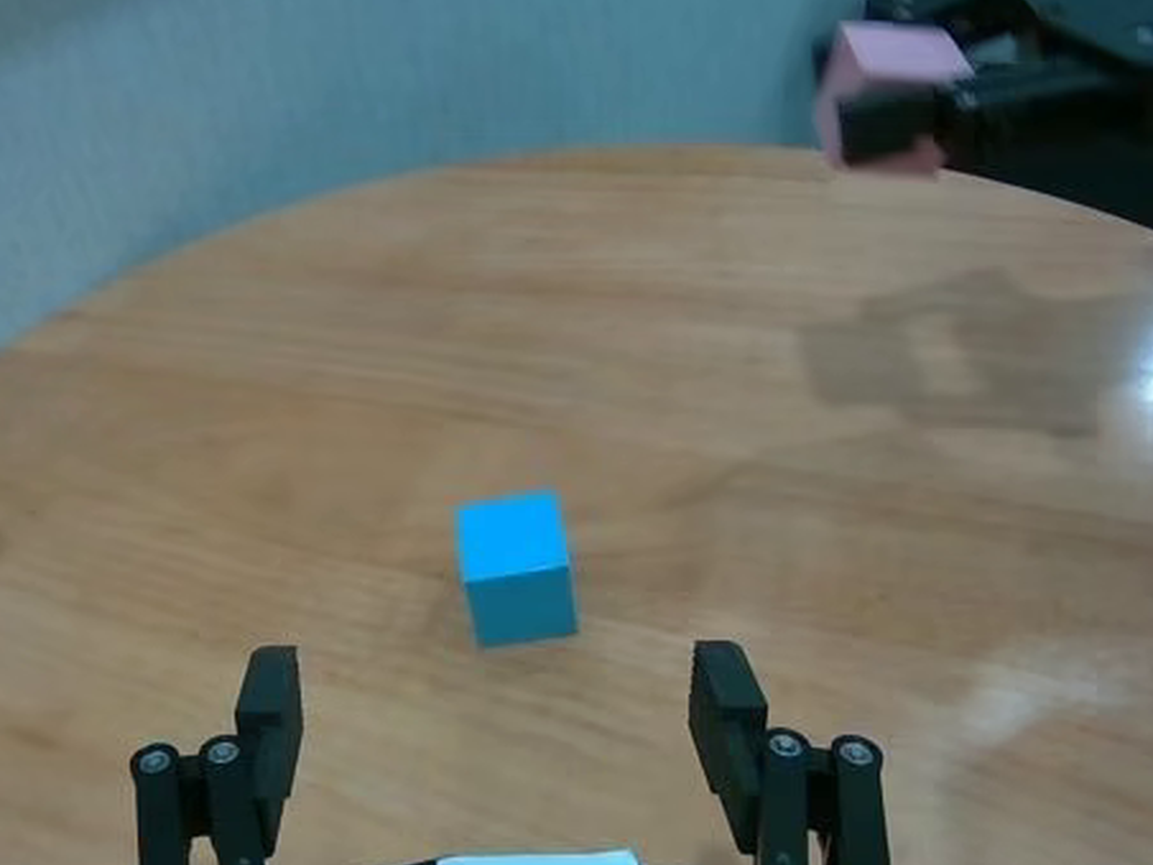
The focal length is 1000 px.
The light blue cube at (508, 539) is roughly 3 centimetres across.
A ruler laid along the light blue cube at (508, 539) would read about 4 centimetres.
